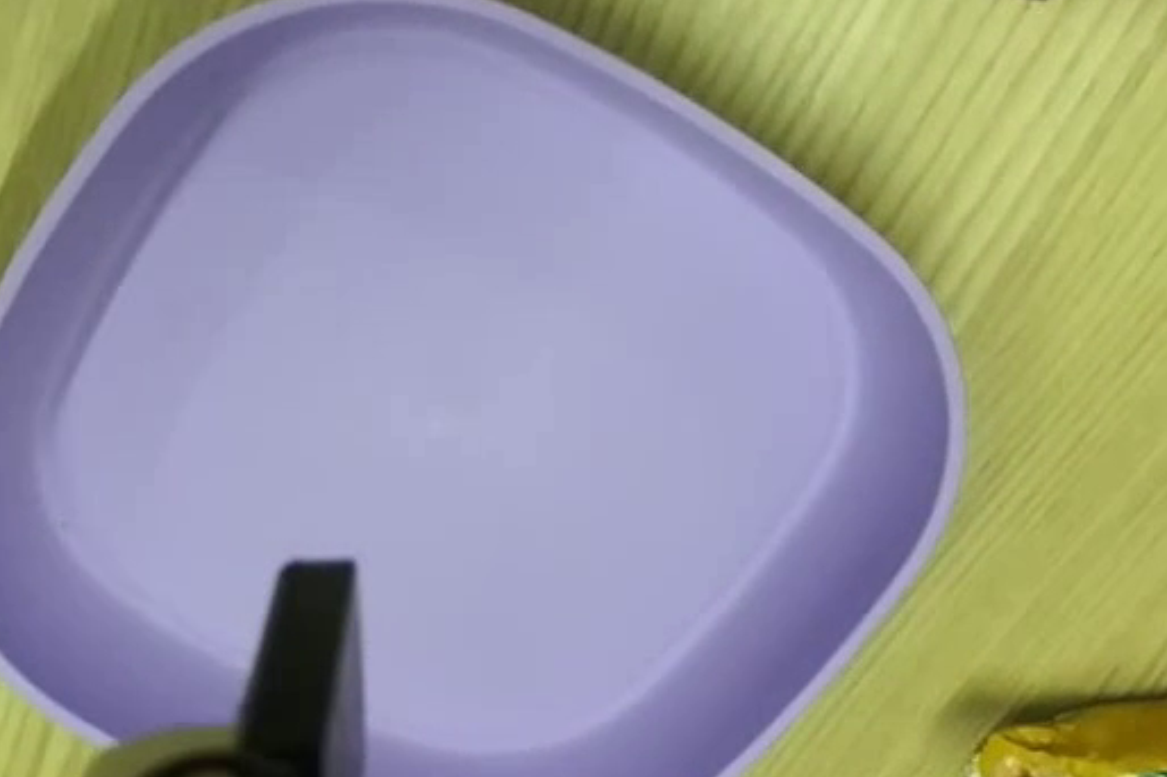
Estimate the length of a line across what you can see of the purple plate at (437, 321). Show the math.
Actual size ≈ 18.4 cm
Edge pixels: (39, 219), (831, 672)
Size in the image = √((831 - 39)² + (672 - 219)²) = 912 px
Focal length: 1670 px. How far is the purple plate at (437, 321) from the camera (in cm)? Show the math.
Distance = focal length × actual size / size in the image = 1670 × 18.4 / 912 = 33.7 cm
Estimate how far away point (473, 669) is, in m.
0.383
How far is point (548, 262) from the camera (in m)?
0.333
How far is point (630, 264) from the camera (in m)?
0.334
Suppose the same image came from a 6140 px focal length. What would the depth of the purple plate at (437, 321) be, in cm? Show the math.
Distance = focal length × actual size / size in the image = 6140 × 18.4 / 912 = 123.9 cm
